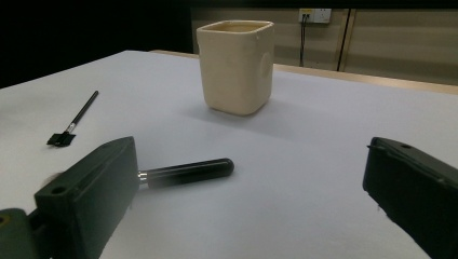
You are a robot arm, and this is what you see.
the cup - width (inches) ... 3.8
